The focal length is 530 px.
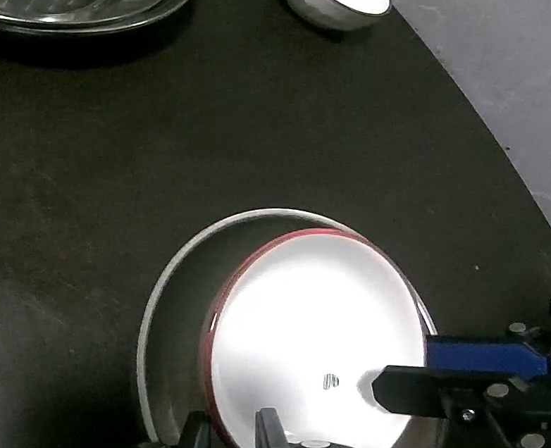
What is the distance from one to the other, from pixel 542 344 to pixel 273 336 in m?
0.098

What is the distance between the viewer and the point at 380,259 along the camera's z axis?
0.596 feet

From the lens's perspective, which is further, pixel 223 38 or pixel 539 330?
pixel 223 38

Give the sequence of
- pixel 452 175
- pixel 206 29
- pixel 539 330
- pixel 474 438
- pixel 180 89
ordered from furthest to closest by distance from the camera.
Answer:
pixel 452 175 → pixel 206 29 → pixel 180 89 → pixel 539 330 → pixel 474 438

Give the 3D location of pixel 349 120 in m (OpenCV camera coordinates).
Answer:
(0.047, -0.065, 0.326)

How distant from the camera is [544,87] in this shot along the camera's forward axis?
36.9 centimetres

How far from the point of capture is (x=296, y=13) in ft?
1.177

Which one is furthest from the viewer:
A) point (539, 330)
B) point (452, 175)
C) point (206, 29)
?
point (452, 175)

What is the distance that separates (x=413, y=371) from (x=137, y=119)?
174mm

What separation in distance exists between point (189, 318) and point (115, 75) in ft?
0.510

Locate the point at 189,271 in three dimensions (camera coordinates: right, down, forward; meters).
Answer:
(-0.028, 0.015, 0.170)

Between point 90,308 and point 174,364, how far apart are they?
0.063 meters

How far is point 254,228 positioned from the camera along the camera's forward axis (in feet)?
0.602

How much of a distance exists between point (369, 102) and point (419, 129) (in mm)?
43

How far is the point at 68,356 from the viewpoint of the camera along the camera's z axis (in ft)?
0.614

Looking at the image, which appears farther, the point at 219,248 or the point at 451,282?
the point at 451,282

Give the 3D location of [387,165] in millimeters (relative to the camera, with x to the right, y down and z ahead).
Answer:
(69, -37, 322)

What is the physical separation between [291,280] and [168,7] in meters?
0.169

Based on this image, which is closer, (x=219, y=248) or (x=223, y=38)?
(x=219, y=248)

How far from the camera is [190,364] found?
0.158 meters

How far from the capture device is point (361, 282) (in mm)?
182

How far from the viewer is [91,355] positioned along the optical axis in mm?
191

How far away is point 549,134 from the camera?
0.379m
